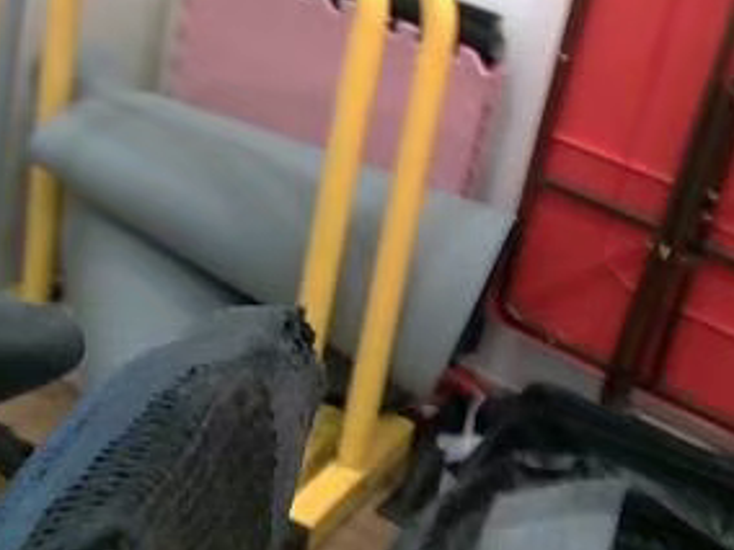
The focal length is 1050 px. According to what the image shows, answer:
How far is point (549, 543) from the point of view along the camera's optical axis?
101.5cm

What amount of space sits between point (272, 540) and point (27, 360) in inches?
5.45

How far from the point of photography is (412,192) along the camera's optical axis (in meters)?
1.240

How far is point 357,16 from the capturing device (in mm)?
1160

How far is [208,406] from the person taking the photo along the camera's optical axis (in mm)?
79

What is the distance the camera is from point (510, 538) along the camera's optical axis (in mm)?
985

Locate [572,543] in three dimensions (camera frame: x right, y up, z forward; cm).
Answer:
(20.2, -26.2, 102.9)

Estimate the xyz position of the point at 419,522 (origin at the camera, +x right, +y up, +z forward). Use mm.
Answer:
(53, -229, 1001)

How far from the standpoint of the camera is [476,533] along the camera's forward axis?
0.970m

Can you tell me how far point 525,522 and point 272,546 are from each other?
0.925 metres

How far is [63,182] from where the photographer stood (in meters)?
1.393

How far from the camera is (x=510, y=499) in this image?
0.963m

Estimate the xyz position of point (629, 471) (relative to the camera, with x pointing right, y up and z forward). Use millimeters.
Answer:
(272, -204, 1074)

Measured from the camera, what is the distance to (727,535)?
101.7 cm
